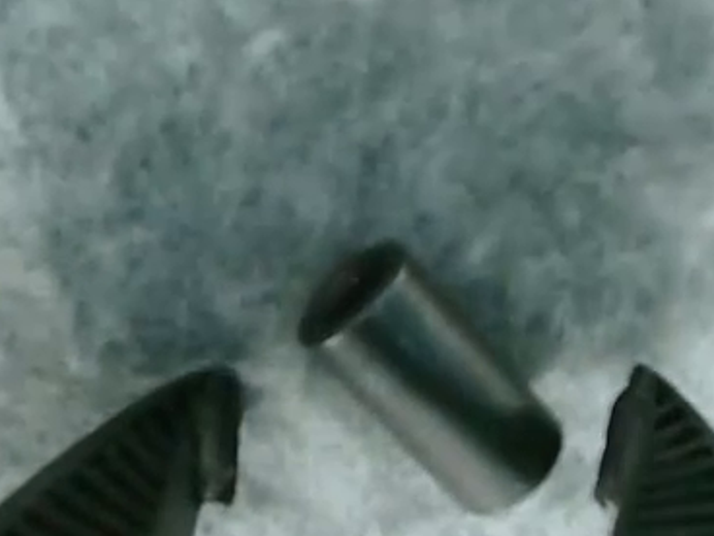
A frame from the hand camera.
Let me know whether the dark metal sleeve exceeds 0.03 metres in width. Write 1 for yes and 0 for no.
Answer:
0
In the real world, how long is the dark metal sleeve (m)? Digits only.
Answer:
0.039
